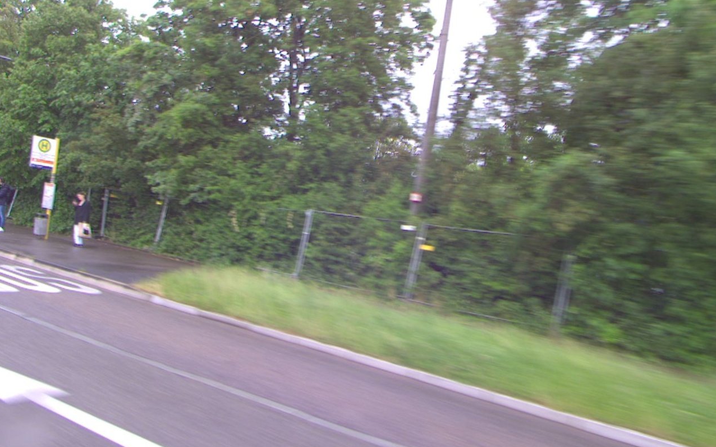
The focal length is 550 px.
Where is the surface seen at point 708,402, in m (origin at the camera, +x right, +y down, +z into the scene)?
(3.87, 1.91, 6.11)

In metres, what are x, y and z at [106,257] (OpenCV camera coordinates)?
(-7.13, 0.94, 15.56)

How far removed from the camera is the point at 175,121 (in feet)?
56.5

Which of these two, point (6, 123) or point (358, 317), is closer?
point (358, 317)

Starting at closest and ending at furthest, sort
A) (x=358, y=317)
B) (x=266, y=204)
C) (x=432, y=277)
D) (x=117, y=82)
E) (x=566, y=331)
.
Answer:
(x=358, y=317) < (x=566, y=331) < (x=432, y=277) < (x=266, y=204) < (x=117, y=82)

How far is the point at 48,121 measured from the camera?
22889 mm

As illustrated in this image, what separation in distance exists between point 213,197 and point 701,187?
11.9 m

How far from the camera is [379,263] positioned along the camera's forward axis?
13658mm

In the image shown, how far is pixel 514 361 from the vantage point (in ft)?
23.1

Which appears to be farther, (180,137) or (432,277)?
(180,137)

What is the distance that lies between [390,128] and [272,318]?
31.7ft

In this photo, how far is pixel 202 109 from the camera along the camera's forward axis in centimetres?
1702

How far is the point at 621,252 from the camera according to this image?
10212 mm

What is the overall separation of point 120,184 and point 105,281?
39.9 ft

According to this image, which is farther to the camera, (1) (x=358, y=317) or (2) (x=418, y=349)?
(1) (x=358, y=317)

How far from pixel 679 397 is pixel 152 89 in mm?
17274

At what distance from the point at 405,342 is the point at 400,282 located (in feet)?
19.1

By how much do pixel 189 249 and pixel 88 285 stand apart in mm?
7078

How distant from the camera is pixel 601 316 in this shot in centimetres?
1067

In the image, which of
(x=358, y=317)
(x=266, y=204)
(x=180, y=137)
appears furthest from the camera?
(x=266, y=204)

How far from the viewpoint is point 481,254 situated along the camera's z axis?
1299 centimetres

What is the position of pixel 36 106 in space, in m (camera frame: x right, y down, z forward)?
(-13.33, -4.66, 22.91)

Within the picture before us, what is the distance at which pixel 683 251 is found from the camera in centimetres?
987
